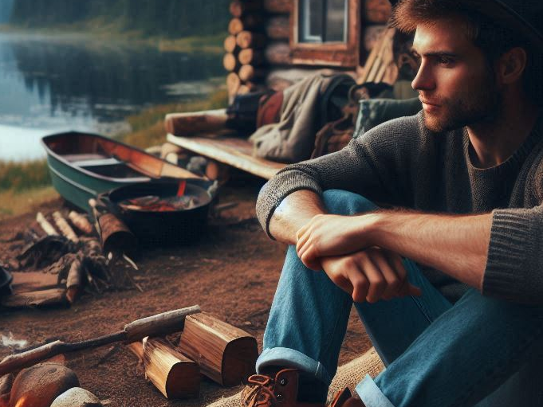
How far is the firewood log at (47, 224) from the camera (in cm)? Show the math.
Opposite edges: (38, 212), (57, 236)
True span ≈ 33.8 cm
Apparent span = √((57 − 38)² + (236 − 212)²) = 31 px
Focal length ≈ 650 px
Distance from the camera = focal length × true span / apparent span = 650 × 33.8 / 31 = 708.7 cm
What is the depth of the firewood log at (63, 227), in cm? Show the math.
Opposite edges: (53, 212), (77, 243)
True span ≈ 40.6 cm
Apparent span = √((77 − 53)² + (243 − 212)²) = 39 px
Distance from the camera = focal length × true span / apparent span = 650 × 40.6 / 39 = 676.7 cm
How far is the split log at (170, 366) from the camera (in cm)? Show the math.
Opposite edges: (142, 340), (196, 396)
True span ≈ 38.0 cm
Apparent span = √((196 − 142)² + (396 − 340)²) = 78 px
Distance from the camera = focal length × true span / apparent span = 650 × 38.0 / 78 = 316.7 cm
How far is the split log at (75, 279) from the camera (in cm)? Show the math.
Opposite edges: (75, 256), (73, 303)
True span ≈ 34.9 cm
Apparent span = √((75 − 73)² + (303 − 256)²) = 47 px
Distance from the camera = focal length × true span / apparent span = 650 × 34.9 / 47 = 482.7 cm
